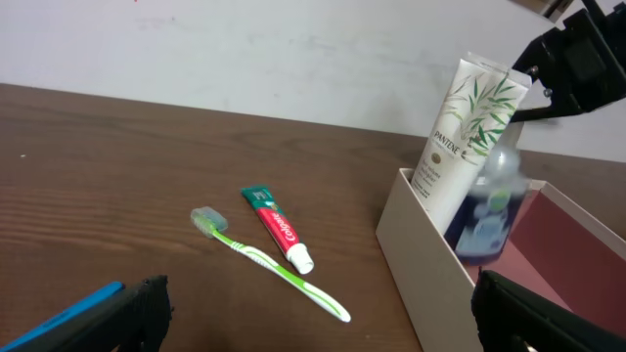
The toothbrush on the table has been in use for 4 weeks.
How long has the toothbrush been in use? The toothbrush has been in use for 4 weeks.
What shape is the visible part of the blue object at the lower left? Long, thin and straight
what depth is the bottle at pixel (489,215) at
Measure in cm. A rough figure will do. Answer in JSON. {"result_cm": 30}
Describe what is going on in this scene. Several personal care items are on a brown wooden surface in front of a white background. A green and white toothbrush and a red and green Colgate tube lie on the table, while a white Pantene tube and a bottle of dark liquid stand in an open box on the right. Black gripper parts show at the lower edge, and another black mechanical part is at the upper right by the Pantene tube.
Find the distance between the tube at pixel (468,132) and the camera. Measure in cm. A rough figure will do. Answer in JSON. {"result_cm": 25}
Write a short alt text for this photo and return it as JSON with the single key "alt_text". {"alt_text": "A toothbrush and a small Colgate tube on a brown wooden table, beside an open box holding other toiletries."}
